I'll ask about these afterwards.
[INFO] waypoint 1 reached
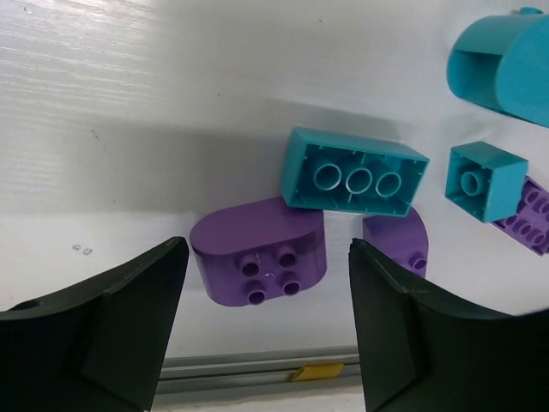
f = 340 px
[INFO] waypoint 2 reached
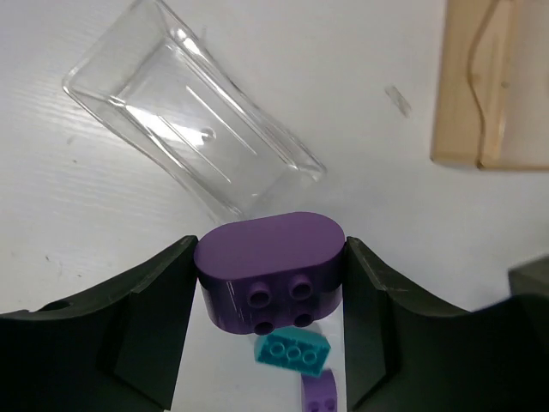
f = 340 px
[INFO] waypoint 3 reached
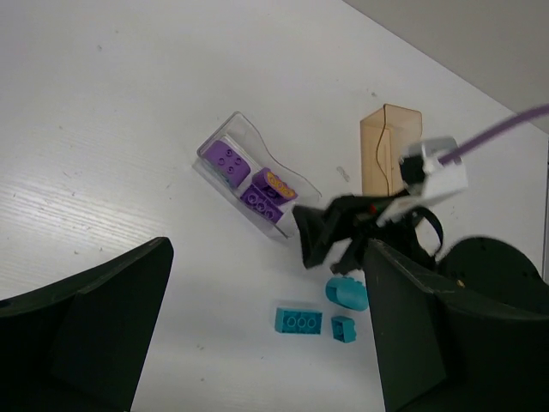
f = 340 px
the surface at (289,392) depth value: 47.3 cm
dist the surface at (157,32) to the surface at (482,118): 66.2 cm
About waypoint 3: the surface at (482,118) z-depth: 71.7 cm
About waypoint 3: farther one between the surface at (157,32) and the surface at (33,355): the surface at (157,32)
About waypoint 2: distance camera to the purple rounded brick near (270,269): 12.4 cm
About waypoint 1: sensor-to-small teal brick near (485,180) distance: 17.0 cm
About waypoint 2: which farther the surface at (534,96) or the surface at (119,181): the surface at (534,96)
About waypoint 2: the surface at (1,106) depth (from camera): 25.2 cm
